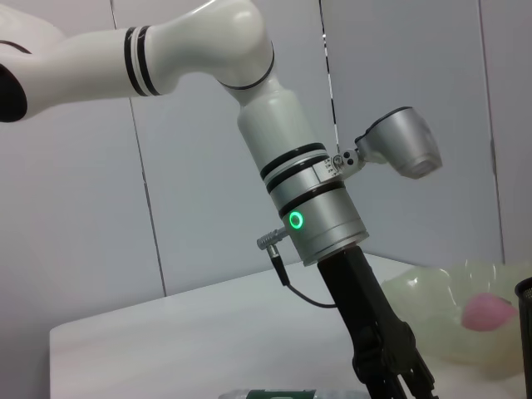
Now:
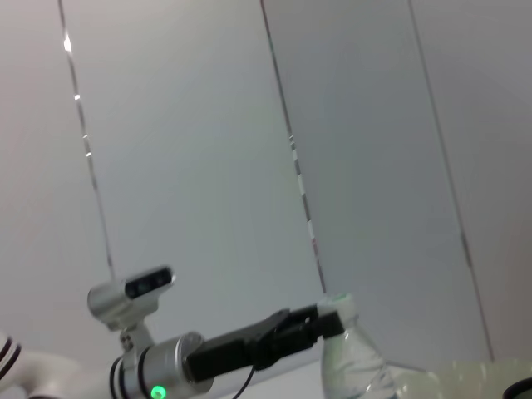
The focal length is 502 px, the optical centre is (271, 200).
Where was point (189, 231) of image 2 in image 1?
[216, 123]
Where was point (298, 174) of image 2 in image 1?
[327, 73]
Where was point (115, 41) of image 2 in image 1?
out of view
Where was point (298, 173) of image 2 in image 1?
[327, 71]
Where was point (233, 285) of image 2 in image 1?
[257, 179]
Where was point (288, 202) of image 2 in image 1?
[316, 100]
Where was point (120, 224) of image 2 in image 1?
[150, 111]
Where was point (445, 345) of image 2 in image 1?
[458, 247]
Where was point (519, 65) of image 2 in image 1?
out of view
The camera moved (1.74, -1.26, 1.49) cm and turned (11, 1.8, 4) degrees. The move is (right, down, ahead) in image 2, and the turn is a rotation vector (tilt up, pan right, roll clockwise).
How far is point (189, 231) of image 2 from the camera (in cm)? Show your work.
Match in image 1: (216, 123)
Lens distortion: small
Without the rotation = (216, 123) rotated by (-11, -1.8, -4) degrees = (199, 224)
Disparity in x = 199 - 189 = 10 px
Pixels from centre = 199 - 271 = -72 px
Depth = (focal length × move right - pixels from centre × move ahead) / disparity = (502 × 1.74 - (-72) × 1.49) / 10 = (873.48 - (-107.28)) / 10 = 980.76 / 10 = 98.1 cm
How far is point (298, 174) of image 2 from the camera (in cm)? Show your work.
Match in image 1: (327, 73)
Lens distortion: small
Without the rotation = (327, 73) rotated by (-11, -1.8, -4) degrees = (304, 169)
Disparity in x = 304 - 298 = 6 px, too small to triangulate
Estimated depth ≈ 105.0 cm
